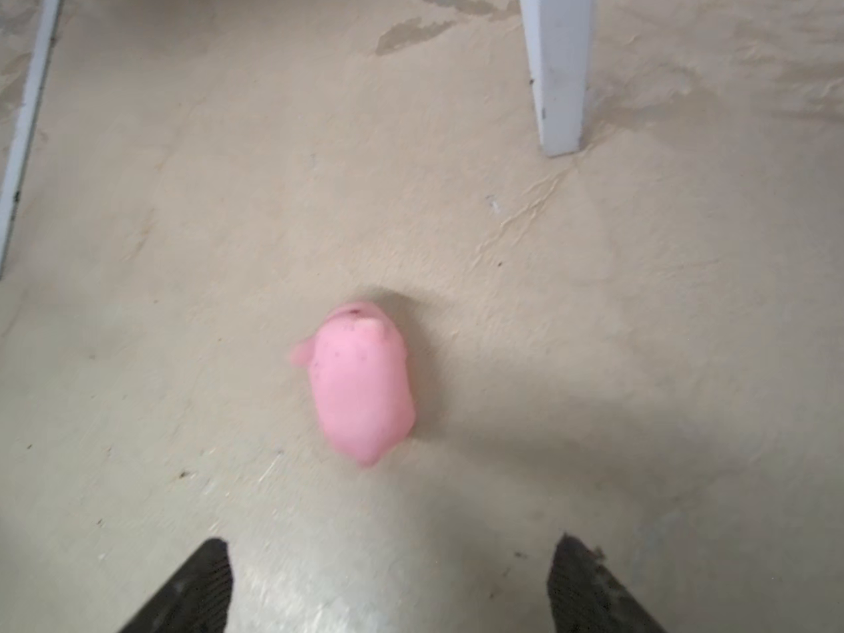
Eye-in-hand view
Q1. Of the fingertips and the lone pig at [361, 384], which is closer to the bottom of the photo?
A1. The fingertips.

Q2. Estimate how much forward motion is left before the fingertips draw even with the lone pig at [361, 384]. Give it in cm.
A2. Approx. 4.6 cm.

